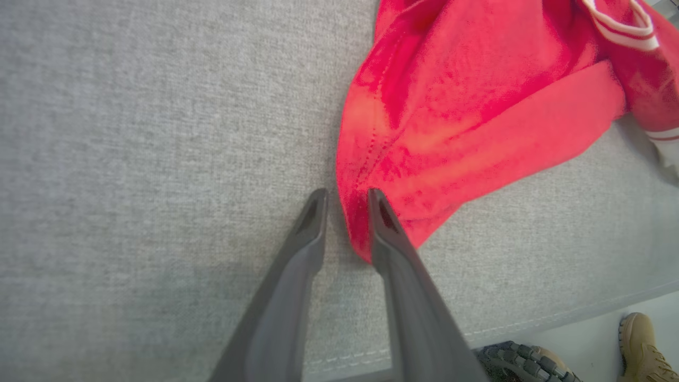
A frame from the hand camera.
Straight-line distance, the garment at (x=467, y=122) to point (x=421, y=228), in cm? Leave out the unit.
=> 6
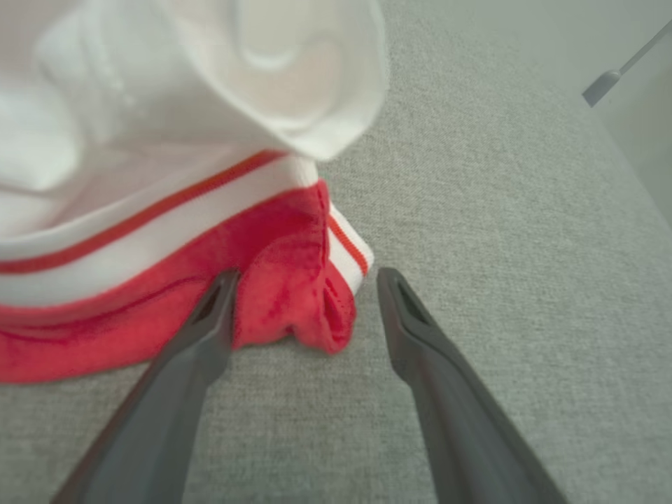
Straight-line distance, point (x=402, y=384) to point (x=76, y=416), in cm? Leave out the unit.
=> 8
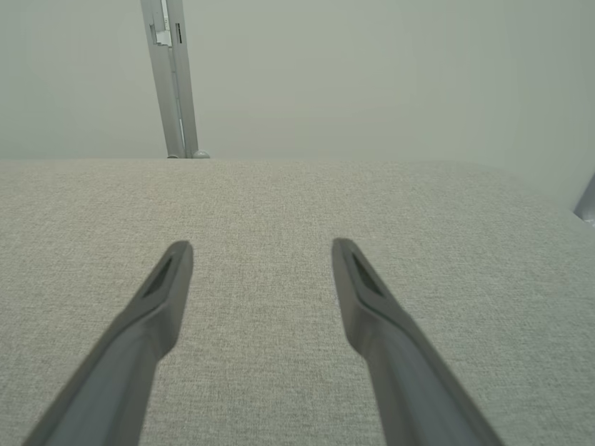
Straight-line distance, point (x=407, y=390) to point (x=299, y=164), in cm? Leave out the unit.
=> 41
